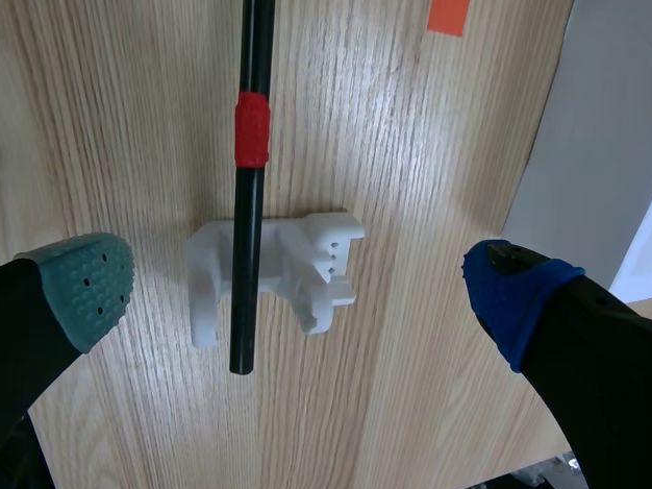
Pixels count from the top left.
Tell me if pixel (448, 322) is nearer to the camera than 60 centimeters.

yep

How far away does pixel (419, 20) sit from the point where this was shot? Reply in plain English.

It's roughly 18.3 centimeters from the lens.

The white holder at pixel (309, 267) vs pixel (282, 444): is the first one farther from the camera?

nope

